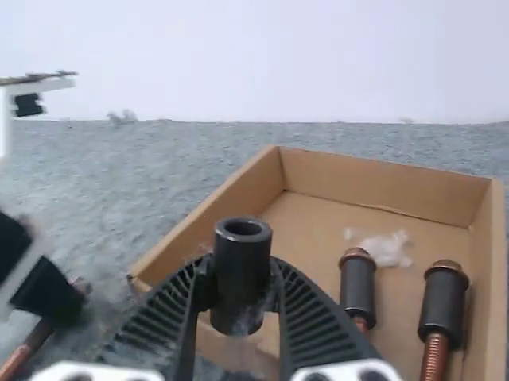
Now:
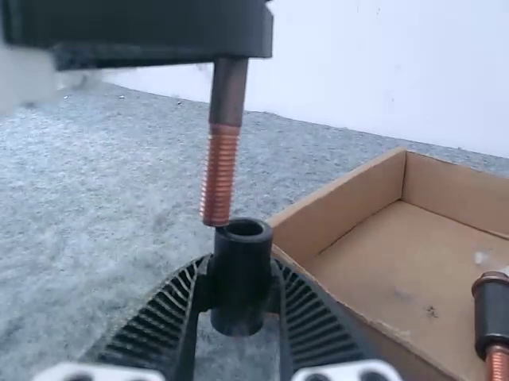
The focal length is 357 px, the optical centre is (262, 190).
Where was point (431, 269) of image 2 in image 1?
[310, 253]
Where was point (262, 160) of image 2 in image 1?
[160, 176]
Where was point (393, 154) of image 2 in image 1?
[266, 152]
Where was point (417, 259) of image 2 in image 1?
[298, 246]
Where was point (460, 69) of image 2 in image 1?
[321, 51]
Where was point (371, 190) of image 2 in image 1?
[251, 193]
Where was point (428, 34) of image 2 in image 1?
[286, 23]
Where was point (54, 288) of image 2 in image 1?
out of view
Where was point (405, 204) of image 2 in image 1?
[289, 193]
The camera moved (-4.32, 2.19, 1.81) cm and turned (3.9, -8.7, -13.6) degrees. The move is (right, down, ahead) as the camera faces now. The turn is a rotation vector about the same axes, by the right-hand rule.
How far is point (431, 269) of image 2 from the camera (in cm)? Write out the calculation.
Same point in image 1: (310, 253)
Lens distortion: small
Corrected for the turn = (310, 253) rotated by (-3.9, 8.7, 13.6) degrees = (347, 297)
Disparity in x = 347 - 431 = -84 px
Pixels from centre = 347 - 262 = 85 px
Depth = (focal length · move right - pixels from centre · move ahead) / disparity = (357 · (-4.32) - 85 · 1.81) / (-84) = (-1542.24 - 153.85) / (-84) = -1696.09 / (-84) = 20.2 cm
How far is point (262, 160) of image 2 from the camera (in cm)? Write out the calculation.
Same point in image 1: (160, 176)
Lens distortion: small
Corrected for the turn = (160, 176) rotated by (-3.9, 8.7, 13.6) degrees = (219, 184)
Disparity in x = 219 - 262 = -43 px
Pixels from centre = 219 - 262 = -43 px
Depth = (focal length · move right - pixels from centre · move ahead) / disparity = (357 · (-4.32) - (-43) · 1.81) / (-43) = (-1542.24 - (-77.83)) / (-43) = -1464.41 / (-43) = 34.1 cm
